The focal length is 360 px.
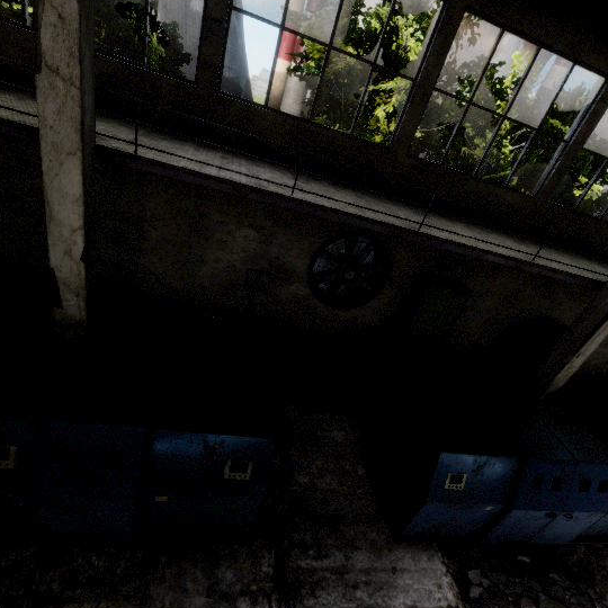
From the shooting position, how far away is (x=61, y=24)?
3.99 metres

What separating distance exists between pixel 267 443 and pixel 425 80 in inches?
294

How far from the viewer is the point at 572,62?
25.5ft

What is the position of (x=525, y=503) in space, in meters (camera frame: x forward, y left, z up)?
(5.53, -3.50, -3.17)

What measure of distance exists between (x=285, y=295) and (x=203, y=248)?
2372 mm

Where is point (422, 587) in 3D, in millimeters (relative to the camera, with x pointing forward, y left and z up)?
(5073, -1752, -4184)

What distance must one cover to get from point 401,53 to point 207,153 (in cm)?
1260

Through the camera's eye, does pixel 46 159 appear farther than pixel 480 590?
No

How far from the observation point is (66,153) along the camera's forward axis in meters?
4.58

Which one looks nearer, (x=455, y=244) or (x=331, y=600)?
(x=331, y=600)

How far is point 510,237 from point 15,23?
1067cm

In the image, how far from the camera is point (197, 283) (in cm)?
897

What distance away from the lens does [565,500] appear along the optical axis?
575cm

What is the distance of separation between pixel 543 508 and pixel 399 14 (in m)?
15.7

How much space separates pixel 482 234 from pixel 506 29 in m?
3.84

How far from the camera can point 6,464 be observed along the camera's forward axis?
371 cm

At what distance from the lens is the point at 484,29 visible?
65.4 meters

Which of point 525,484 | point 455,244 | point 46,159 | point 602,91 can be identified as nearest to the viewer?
point 46,159

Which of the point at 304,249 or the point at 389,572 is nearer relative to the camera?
the point at 389,572

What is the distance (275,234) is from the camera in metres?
8.63

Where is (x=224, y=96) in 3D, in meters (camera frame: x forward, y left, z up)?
(7.11, 1.51, 3.93)

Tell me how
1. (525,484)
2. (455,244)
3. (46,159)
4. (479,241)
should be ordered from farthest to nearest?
1. (479,241)
2. (455,244)
3. (525,484)
4. (46,159)

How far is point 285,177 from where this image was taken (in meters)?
6.96
